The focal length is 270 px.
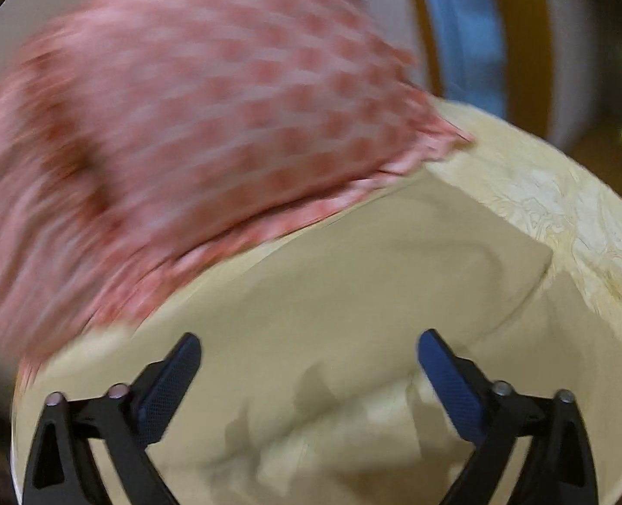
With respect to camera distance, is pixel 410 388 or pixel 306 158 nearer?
pixel 410 388

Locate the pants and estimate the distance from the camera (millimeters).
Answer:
[354, 288], 181 millimeters

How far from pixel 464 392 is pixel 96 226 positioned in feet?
1.381

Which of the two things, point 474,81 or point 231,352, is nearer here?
point 231,352

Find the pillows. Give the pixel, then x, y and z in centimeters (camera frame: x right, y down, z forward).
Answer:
(180,119), at (-12.4, -12.8, 21.3)

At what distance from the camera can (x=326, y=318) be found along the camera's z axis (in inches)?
6.78

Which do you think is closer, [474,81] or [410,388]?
[410,388]

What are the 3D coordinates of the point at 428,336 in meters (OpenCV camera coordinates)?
(0.048, 0.034, 0.099)

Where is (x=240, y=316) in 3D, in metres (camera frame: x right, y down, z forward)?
(-0.055, 0.050, 0.198)

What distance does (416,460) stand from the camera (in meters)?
0.096

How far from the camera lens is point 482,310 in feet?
0.435

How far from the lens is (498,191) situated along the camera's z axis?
0.189 metres

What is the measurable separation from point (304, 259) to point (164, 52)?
248 millimetres

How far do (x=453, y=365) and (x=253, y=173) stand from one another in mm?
243

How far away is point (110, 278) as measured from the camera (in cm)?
27.7

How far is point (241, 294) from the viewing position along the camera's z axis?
214mm

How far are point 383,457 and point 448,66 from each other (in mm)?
1297

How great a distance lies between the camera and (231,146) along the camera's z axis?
0.779ft

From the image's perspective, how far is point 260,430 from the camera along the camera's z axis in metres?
0.133
